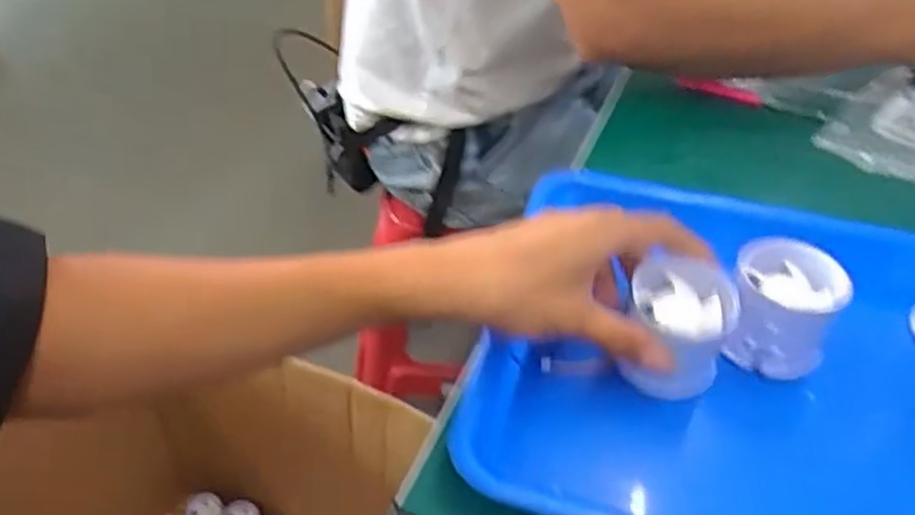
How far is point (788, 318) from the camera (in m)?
0.374
